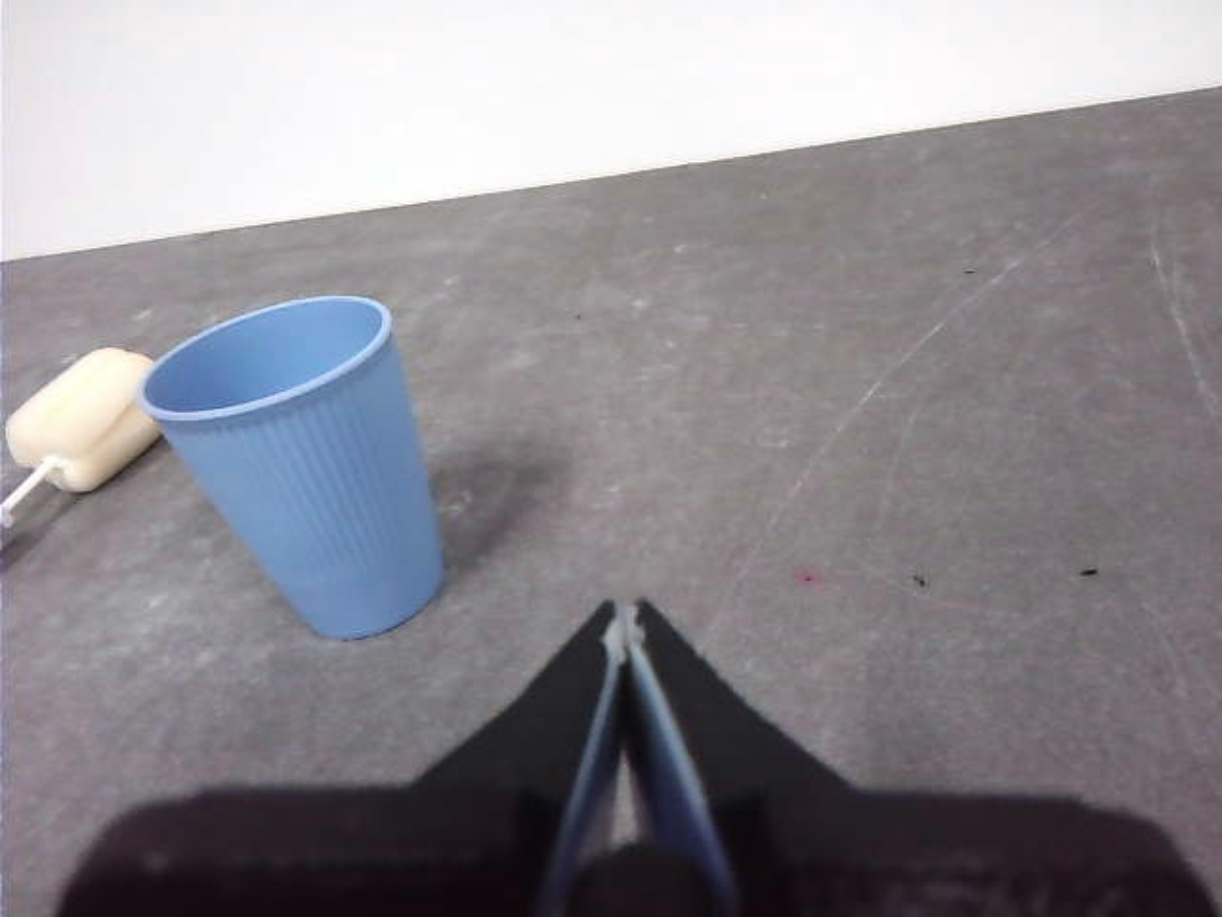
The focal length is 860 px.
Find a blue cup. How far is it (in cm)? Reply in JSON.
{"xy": [281, 405], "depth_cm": 25.4}
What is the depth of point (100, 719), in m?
0.309
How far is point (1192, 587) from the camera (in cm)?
26.8
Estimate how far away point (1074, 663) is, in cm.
25.4
